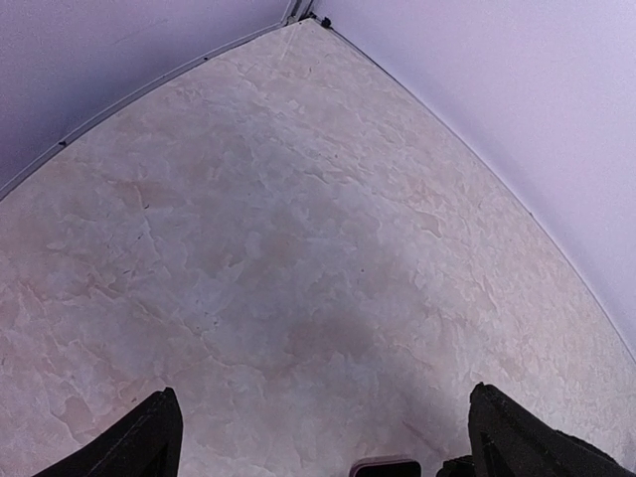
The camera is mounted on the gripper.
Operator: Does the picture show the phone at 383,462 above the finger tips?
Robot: No.
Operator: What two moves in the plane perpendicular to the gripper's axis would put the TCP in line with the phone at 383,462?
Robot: 57 millimetres right, then 212 millimetres down.
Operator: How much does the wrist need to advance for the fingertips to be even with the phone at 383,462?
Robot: 91 millimetres.
